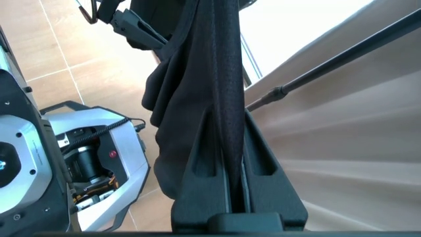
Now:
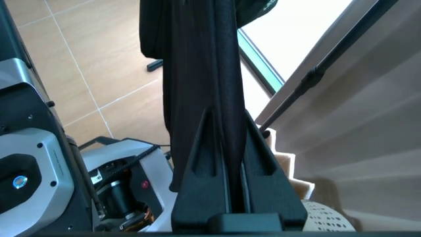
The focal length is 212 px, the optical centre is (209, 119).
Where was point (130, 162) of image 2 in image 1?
[99, 131]
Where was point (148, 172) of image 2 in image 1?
[117, 143]
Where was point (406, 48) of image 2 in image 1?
[358, 80]
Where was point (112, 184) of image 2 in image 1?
[79, 150]
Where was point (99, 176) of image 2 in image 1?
[66, 140]
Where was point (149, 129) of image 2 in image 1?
[121, 98]
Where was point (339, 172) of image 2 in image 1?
[288, 163]
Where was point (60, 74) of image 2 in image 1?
[24, 20]
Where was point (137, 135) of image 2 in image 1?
[107, 102]
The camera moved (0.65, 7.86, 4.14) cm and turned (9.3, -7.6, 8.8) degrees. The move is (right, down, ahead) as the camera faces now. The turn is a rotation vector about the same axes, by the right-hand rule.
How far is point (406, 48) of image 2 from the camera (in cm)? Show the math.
In image 1: (358, 80)
Lens distortion: too large to triangulate
Depth ≈ 46.2 cm
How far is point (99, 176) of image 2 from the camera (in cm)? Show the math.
In image 1: (66, 140)
Lens distortion: small
Without the rotation = (66, 140) rotated by (-9.3, 7.6, -8.8) degrees = (107, 192)
Disparity in y = 192 − 176 = 16 px
Pixels from centre = 192 − 119 = 73 px
Depth = (focal length × move down − pixels from centre × move ahead) ÷ disparity = (212 × 7.86 − 73 × 4.14) ÷ 16 = (1666.32 − 302.22) ÷ 16 = 1364.1 ÷ 16 = 85.3 cm
